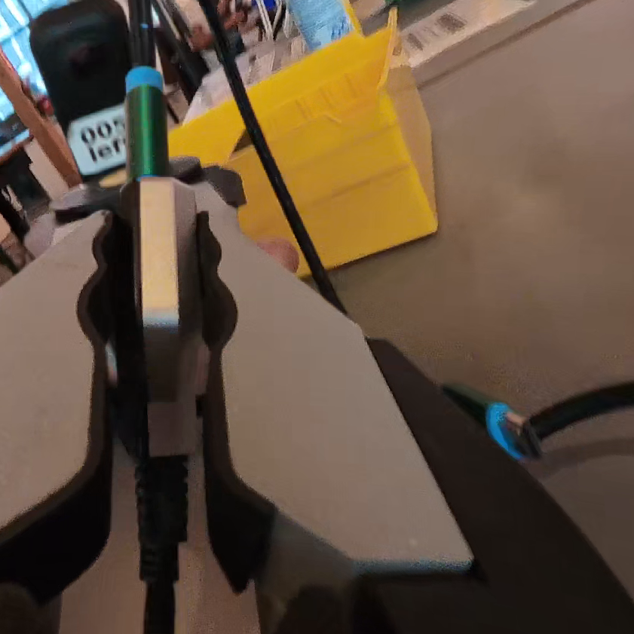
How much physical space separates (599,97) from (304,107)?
21.9cm

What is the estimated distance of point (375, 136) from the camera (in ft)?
1.18

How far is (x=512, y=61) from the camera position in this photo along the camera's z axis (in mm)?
590

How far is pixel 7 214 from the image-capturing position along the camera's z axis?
9.121 ft

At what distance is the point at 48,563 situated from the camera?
66mm

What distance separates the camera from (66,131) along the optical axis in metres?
0.27

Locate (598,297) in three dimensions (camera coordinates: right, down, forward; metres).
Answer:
(0.112, -0.010, 0.302)

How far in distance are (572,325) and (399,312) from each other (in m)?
0.09

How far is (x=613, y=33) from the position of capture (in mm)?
536

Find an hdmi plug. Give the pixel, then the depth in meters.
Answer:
(160, 256), 0.116 meters

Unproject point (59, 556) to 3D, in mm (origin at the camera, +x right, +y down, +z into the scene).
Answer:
(-30, 28, 67)

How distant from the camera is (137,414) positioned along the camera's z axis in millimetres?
121

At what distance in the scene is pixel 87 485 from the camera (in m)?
0.07
